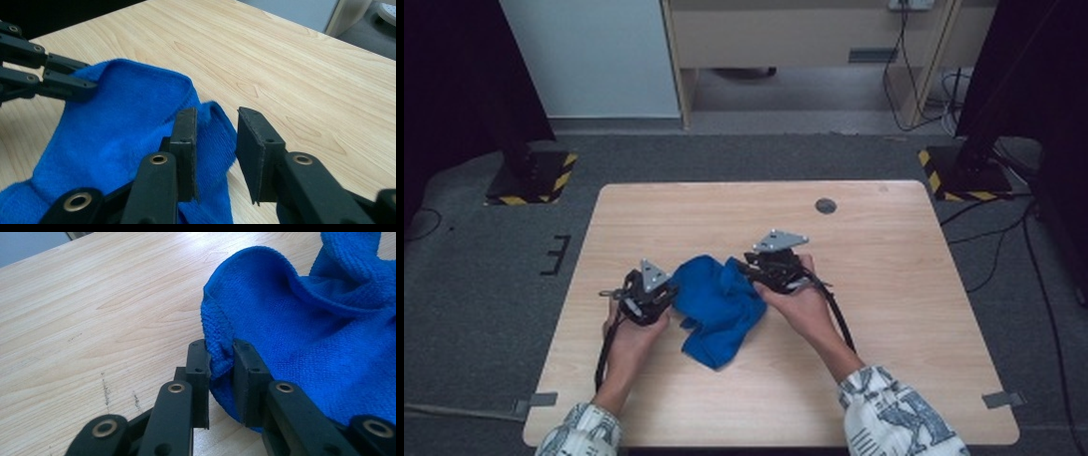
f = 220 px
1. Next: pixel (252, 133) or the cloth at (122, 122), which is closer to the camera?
pixel (252, 133)
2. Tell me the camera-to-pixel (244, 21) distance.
approx. 36.1cm
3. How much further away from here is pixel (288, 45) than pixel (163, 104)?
approx. 11.6cm
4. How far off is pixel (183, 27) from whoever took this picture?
approx. 35.0cm
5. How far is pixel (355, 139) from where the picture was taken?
approx. 20.3cm
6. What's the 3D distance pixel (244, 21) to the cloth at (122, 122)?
approx. 27.2cm
